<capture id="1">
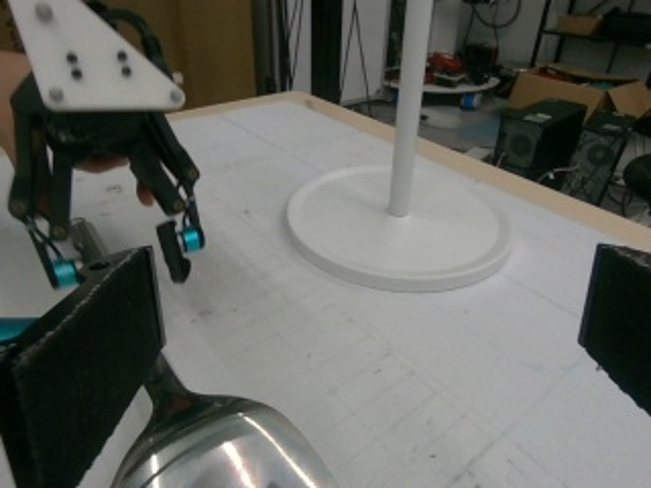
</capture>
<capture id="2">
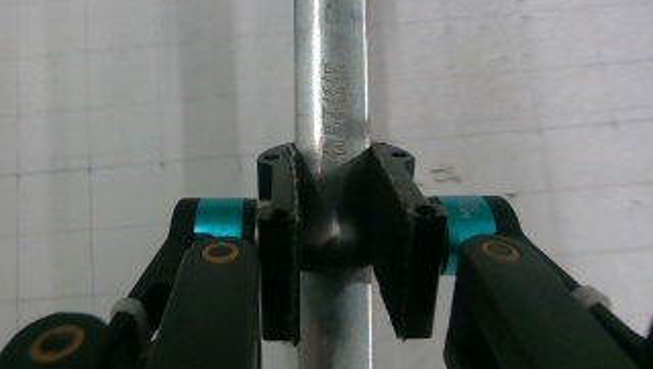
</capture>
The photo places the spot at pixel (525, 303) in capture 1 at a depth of 0.325 m.
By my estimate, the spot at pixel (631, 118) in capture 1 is 1.760 m from the camera.
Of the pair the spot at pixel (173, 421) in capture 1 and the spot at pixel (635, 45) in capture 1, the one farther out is the spot at pixel (635, 45) in capture 1.
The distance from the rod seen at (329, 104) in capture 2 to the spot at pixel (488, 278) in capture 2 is 0.049 m.
